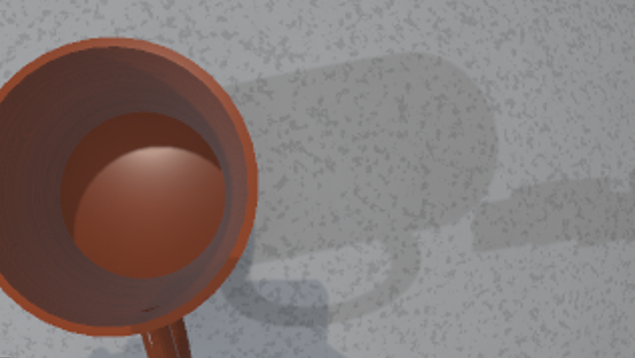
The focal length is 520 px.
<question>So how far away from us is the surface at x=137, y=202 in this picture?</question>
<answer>240 mm</answer>
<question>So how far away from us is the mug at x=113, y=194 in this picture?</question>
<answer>237 mm</answer>
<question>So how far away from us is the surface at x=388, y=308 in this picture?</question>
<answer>271 mm</answer>
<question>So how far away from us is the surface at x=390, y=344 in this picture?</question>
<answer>270 mm</answer>
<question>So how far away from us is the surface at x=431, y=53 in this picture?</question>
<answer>285 mm</answer>
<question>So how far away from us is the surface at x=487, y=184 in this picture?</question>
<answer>288 mm</answer>
